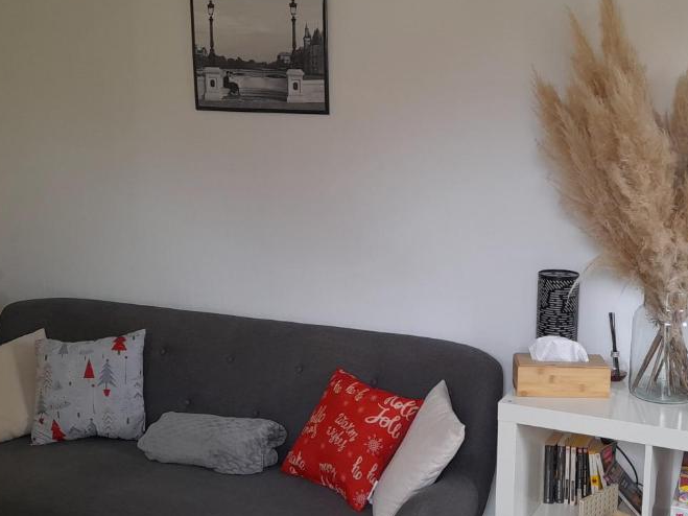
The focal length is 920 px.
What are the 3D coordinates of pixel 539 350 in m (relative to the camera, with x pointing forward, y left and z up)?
(2.34, -0.50, -0.24)

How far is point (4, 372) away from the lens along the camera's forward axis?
3094 mm

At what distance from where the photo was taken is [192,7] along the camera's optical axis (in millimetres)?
3115

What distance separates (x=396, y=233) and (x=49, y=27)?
1585 mm

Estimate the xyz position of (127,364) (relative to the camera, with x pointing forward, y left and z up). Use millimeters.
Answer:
(3038, 707, -347)

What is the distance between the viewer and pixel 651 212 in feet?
7.01

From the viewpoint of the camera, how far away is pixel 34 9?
3.48m

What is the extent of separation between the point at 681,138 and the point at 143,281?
199cm

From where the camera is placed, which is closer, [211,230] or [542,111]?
[542,111]

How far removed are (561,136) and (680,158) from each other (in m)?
0.31

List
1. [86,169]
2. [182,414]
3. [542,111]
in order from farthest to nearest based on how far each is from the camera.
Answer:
[86,169], [182,414], [542,111]

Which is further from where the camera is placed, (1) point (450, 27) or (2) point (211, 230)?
(2) point (211, 230)

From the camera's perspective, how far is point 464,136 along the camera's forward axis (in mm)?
2731

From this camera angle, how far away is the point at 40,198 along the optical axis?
11.8 feet

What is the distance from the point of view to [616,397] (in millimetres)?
2294

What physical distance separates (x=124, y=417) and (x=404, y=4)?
5.16 feet

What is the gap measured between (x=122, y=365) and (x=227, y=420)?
0.44 metres

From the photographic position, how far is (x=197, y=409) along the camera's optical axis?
301 cm

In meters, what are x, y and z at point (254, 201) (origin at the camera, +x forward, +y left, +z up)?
(3.14, 0.31, 0.19)

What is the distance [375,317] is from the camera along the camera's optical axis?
2.97m

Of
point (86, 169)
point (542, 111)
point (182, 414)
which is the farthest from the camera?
point (86, 169)

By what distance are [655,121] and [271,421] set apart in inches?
56.2
